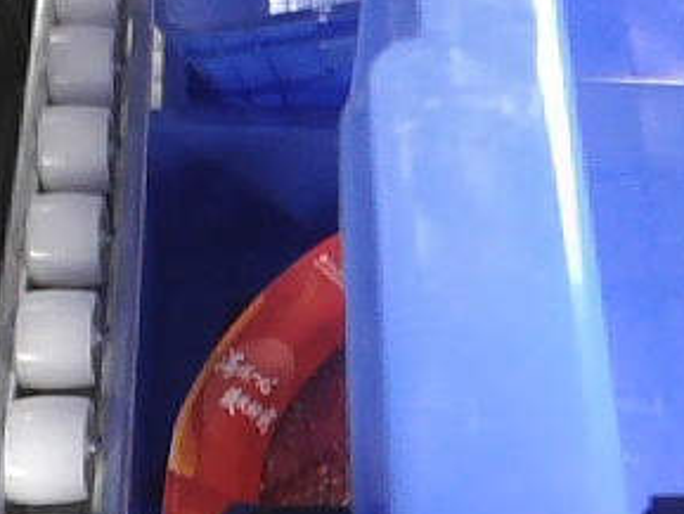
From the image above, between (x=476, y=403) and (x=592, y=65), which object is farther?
(x=592, y=65)

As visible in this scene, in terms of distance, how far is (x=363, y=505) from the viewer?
10.0 centimetres

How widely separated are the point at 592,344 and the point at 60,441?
0.983 ft

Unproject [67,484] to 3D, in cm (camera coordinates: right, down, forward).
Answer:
(-8.3, 7.0, 37.5)

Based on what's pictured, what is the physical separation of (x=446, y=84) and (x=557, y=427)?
0.118 feet

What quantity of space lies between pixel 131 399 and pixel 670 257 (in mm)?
190

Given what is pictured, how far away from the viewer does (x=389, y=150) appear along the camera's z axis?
0.358 ft

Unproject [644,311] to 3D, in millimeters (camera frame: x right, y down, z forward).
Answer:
(79, 14, 298)

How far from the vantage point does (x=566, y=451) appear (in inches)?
3.70

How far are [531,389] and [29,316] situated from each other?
1.009ft

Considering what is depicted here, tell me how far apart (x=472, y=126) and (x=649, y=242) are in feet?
0.689

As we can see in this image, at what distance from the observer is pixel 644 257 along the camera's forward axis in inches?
12.05

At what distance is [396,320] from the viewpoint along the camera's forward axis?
0.331ft

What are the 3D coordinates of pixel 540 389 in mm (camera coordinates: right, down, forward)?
(17, 11, 97)

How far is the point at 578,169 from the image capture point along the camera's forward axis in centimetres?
10.8

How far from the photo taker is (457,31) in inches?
4.55

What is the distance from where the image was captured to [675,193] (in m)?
0.313

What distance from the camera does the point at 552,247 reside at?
103 mm

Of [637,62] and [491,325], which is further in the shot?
[637,62]

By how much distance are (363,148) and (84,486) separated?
290 mm
